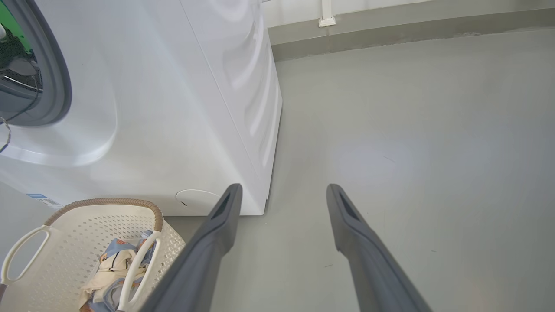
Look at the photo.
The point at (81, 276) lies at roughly 417 mm from the camera.
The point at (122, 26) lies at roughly 169 mm from the camera.
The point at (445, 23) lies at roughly 742 mm from the camera.
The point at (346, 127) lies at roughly 569 mm from the camera.
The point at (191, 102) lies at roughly 221 mm from the camera.
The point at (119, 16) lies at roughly 163 mm from the camera.
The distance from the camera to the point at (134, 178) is 358 mm.
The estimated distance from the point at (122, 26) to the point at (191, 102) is 81 mm.
